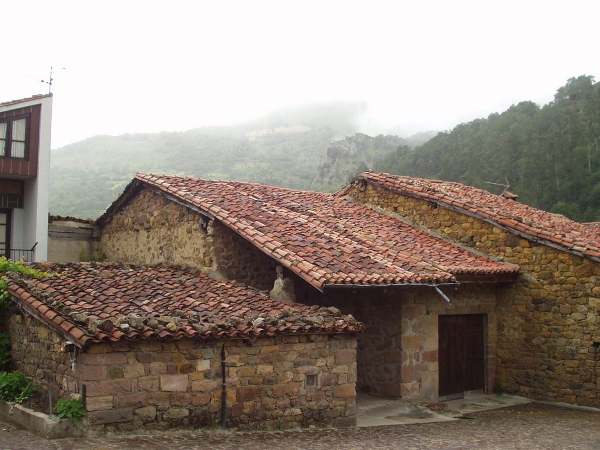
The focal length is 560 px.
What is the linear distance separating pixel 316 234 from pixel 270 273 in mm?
1218

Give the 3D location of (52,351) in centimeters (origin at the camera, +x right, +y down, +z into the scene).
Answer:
(-342, 175, 769)

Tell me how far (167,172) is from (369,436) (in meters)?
49.4

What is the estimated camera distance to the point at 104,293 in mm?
8805

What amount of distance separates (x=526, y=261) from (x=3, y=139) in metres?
14.2

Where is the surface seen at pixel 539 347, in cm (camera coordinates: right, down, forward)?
(520, 267, 1211)

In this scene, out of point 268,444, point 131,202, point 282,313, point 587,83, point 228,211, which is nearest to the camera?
point 268,444

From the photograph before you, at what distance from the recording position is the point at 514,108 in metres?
36.3

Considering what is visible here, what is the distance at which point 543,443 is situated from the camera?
8.32 meters

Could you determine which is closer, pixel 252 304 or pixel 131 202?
pixel 252 304

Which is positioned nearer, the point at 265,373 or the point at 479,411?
the point at 265,373

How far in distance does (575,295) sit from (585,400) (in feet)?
6.94

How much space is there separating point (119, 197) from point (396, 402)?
8.43 metres

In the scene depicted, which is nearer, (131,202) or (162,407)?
(162,407)

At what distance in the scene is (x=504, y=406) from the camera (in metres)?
11.6

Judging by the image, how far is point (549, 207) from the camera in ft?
89.4

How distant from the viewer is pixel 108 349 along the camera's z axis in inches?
275

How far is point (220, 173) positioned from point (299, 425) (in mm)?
49200

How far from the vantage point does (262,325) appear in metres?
8.09

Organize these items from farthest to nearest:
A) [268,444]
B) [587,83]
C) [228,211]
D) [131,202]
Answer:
[587,83] → [131,202] → [228,211] → [268,444]

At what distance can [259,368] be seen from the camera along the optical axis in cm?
811

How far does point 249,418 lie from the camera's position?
7.96 meters

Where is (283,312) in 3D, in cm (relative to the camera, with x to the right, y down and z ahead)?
(-26, 137, 871)
